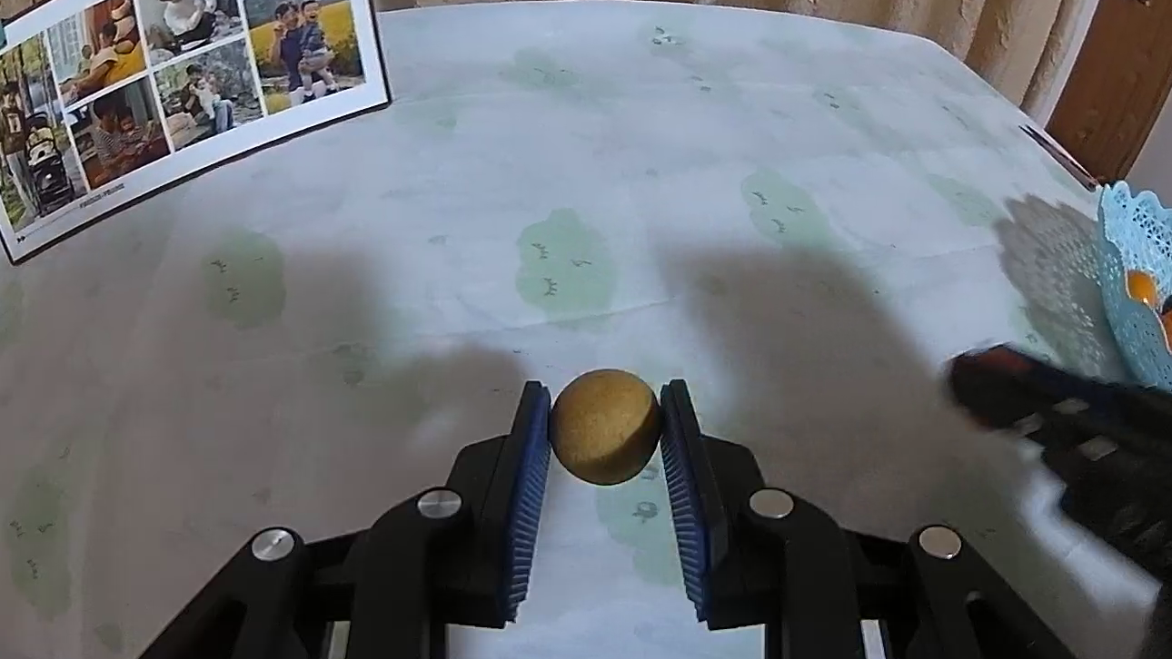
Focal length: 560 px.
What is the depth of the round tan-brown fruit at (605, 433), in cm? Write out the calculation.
Actual size ≈ 2.5 cm
Opposite edges: (605, 369), (605, 486)
Apparent size = 486 − 369 = 117 px
Depth = focal length × actual size ÷ apparent size = 560 × 2.5 ÷ 117 = 12.0 cm
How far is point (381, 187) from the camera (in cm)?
27.9
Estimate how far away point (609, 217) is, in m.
0.274
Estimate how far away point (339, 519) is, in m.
0.156
